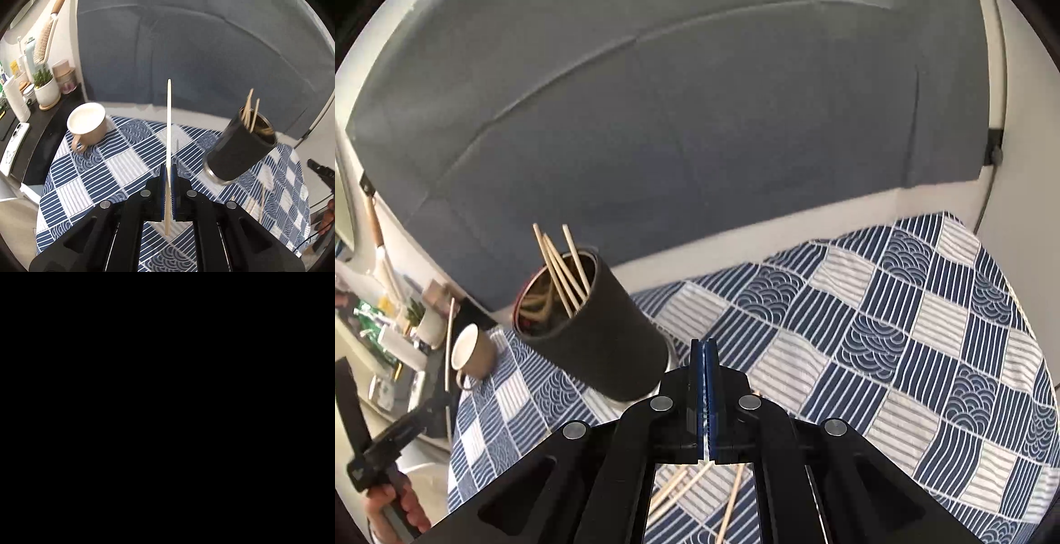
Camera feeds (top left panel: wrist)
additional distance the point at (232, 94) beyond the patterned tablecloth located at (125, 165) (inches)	3.2
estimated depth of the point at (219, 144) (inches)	10.2
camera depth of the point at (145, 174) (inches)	10.6
